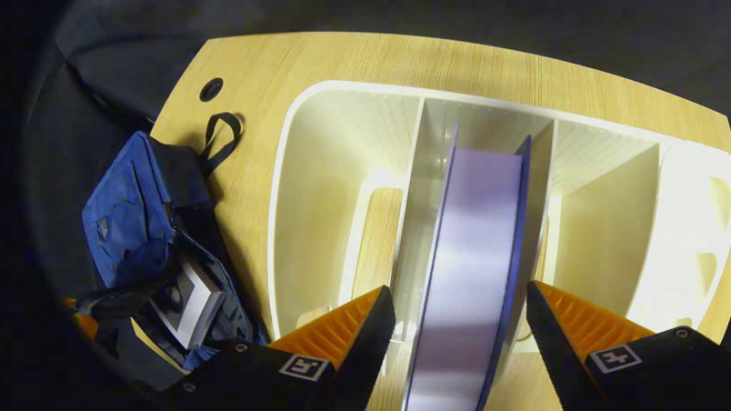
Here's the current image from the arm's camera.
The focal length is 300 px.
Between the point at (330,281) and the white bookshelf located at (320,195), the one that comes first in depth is the white bookshelf located at (320,195).
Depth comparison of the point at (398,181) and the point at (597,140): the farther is the point at (398,181).
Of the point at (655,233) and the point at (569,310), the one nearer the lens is the point at (569,310).
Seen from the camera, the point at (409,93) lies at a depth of 6.3 in.
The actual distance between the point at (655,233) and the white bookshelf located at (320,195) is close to 10.6 in.
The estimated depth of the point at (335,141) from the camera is 9.6 in.
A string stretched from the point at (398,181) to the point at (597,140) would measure 8.8 in.
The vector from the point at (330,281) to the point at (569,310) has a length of 10.0 in.
